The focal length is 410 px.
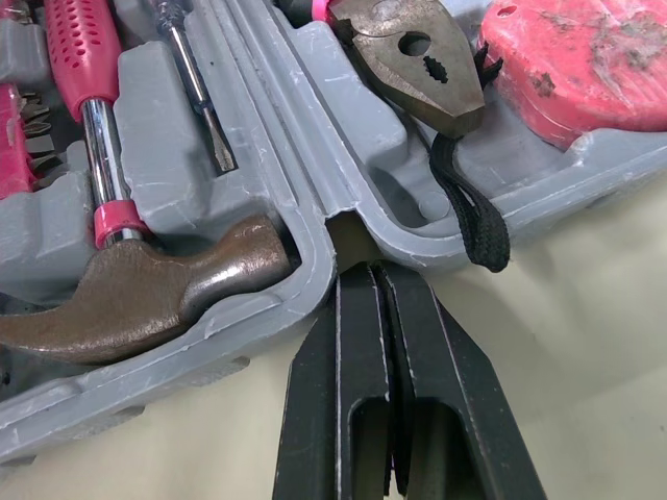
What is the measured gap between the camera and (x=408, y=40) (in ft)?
0.366

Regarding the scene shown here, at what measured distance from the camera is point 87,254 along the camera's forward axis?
102mm

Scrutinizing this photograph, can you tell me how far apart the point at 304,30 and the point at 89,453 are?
0.414 feet

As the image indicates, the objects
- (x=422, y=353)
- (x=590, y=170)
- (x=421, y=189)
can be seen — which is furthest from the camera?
(x=421, y=189)

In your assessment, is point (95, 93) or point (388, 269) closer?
point (388, 269)

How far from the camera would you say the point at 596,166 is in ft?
0.278

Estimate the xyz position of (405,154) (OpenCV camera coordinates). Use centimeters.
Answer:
(1.9, -2.5, 10.5)

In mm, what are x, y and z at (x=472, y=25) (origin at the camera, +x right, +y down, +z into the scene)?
(40, -64, 114)

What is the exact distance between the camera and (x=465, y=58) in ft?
0.342

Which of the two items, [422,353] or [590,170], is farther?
[590,170]

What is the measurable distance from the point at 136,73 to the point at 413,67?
0.270 feet

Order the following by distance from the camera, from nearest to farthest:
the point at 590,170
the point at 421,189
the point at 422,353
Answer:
1. the point at 422,353
2. the point at 590,170
3. the point at 421,189

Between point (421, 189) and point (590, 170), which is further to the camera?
point (421, 189)

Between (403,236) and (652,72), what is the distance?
0.066m

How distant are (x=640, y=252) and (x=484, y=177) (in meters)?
0.042

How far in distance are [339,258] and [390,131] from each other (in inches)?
1.33

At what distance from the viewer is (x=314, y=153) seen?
3.90 inches

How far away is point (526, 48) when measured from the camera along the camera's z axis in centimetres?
9.7

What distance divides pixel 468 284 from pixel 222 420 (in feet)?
0.221

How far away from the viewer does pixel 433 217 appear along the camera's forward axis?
102 millimetres

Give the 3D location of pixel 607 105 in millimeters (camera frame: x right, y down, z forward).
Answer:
(60, -31, 87)

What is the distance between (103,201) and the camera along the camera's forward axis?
0.345 feet

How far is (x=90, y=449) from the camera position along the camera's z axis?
9.8 centimetres
